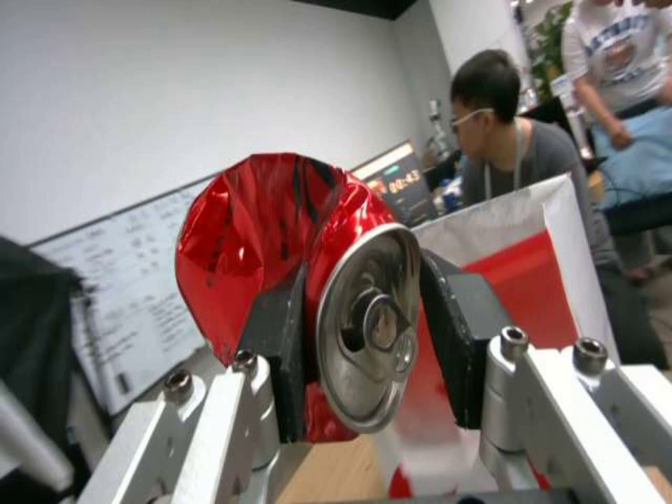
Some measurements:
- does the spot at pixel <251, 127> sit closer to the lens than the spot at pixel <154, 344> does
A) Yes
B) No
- B)
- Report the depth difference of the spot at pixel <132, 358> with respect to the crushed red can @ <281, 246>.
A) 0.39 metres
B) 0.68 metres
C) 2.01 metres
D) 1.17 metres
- C)
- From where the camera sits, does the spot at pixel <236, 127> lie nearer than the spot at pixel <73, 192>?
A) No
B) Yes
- A)
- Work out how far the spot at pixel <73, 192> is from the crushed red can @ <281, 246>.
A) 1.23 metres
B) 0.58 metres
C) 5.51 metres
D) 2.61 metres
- D)
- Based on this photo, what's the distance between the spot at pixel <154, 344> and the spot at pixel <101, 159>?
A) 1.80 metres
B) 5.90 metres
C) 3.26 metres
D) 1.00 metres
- D)
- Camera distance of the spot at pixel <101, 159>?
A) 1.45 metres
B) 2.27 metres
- B)
